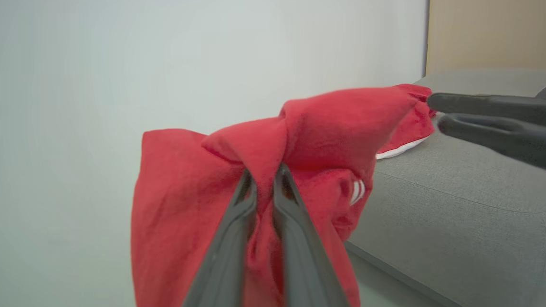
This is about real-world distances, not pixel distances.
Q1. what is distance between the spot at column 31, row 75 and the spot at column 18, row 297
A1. approx. 38.1cm

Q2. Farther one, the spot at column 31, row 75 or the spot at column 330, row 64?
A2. the spot at column 330, row 64

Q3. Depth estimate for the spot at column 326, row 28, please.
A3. approx. 77.3cm

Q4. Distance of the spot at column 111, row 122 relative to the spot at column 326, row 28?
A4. approx. 68.9cm

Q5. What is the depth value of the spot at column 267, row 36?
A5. approx. 62.6cm

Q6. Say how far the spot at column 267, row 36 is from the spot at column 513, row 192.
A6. approx. 60.8cm

